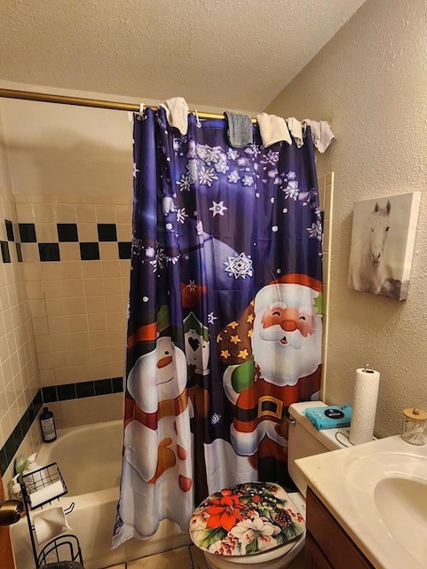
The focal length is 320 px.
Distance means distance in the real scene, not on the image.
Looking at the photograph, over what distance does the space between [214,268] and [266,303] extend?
308 millimetres

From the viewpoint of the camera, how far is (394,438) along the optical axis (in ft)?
3.29

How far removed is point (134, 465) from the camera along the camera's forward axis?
4.49 ft

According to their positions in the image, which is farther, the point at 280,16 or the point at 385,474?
the point at 280,16

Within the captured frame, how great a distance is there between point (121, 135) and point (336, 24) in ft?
4.16

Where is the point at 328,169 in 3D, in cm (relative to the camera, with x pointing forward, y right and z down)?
(151, 54, -53)

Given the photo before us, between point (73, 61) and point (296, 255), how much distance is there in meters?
1.42

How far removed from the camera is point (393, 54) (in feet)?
3.79

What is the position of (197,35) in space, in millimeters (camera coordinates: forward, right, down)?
(1460, -65, -1054)

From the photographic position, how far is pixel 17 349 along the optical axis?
5.38 feet

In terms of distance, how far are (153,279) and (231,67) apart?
1.17 metres

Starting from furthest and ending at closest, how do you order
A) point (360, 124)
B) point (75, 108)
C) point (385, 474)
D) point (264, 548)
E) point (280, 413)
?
point (75, 108), point (280, 413), point (360, 124), point (264, 548), point (385, 474)

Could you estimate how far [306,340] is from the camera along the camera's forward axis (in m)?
1.53

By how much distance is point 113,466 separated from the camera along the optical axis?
6.49 feet

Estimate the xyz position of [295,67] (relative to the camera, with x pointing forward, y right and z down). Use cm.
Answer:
(166, 41, -107)

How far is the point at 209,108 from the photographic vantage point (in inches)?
83.3

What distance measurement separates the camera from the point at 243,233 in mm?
1425

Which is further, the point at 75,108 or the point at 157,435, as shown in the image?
the point at 75,108

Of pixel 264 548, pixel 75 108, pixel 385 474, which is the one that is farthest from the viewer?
pixel 75 108

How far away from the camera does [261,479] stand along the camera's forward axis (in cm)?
157

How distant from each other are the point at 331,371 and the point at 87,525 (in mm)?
1363

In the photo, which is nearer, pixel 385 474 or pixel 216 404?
pixel 385 474

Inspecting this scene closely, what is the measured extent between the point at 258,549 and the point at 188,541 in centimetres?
74
